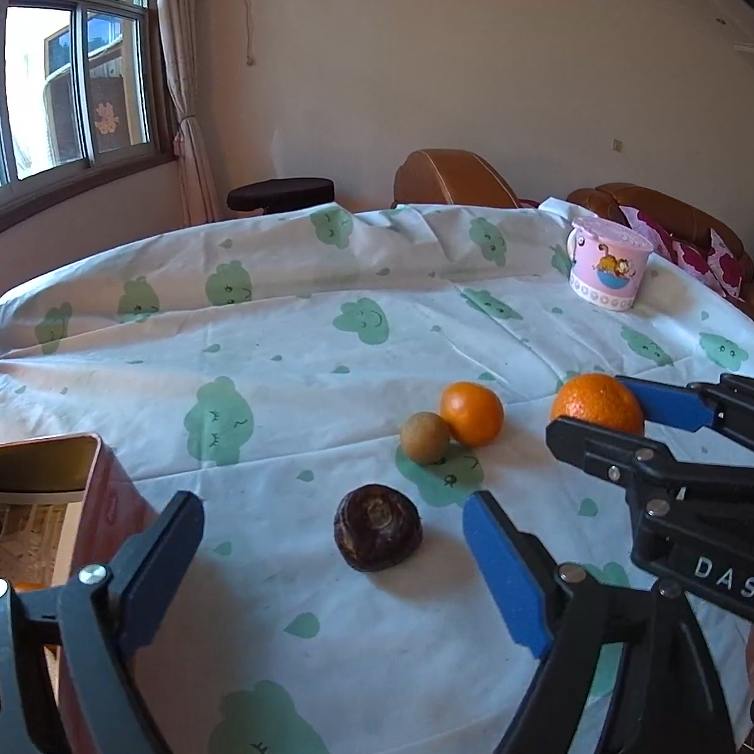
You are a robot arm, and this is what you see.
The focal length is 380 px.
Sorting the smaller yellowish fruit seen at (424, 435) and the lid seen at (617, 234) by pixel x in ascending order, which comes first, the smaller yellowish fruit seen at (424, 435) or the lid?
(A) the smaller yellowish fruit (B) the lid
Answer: (A)
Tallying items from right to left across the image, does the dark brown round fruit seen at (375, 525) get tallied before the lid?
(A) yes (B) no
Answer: (B)
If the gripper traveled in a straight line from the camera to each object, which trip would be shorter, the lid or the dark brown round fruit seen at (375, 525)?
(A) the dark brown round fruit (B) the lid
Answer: (A)
